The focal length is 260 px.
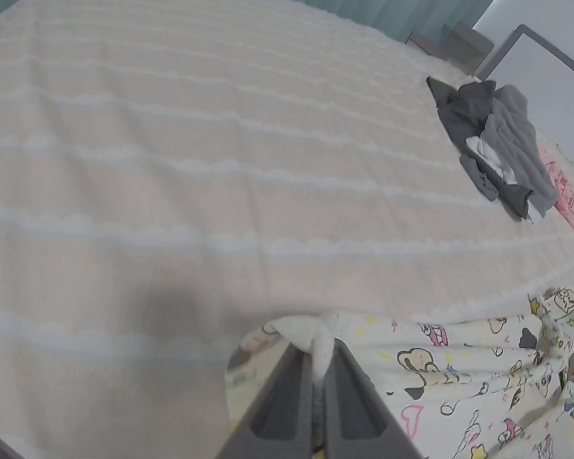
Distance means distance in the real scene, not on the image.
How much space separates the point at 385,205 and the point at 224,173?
0.581 ft

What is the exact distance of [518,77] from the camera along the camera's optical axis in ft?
2.92

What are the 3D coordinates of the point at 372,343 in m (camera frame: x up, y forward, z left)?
(-0.082, 0.171, -0.059)

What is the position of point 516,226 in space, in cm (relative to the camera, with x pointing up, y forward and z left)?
(-0.3, 36.9, -42.3)

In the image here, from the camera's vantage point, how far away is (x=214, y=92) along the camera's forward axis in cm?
29.2

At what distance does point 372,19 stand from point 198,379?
1599mm

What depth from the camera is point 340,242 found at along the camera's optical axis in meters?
0.23

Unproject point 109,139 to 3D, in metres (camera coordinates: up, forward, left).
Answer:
(0.080, 0.211, 0.169)

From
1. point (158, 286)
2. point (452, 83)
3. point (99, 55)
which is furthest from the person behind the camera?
point (452, 83)

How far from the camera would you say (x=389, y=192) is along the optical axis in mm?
293

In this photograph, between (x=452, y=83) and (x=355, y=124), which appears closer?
(x=355, y=124)

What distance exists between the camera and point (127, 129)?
0.22 m

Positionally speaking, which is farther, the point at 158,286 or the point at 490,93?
the point at 490,93

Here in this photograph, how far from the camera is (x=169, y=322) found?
15.7 cm

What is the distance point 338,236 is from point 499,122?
19.40 inches

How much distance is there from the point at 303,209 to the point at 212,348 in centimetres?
14.0

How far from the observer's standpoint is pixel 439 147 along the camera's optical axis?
41.3 centimetres

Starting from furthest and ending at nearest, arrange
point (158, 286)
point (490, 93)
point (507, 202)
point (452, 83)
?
point (452, 83), point (490, 93), point (507, 202), point (158, 286)

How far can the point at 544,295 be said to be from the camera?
0.960ft

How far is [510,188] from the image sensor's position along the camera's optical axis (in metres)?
0.36

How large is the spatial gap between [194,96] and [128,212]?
17.1cm

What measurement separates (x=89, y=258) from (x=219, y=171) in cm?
12.8

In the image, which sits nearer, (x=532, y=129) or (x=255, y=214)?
(x=255, y=214)
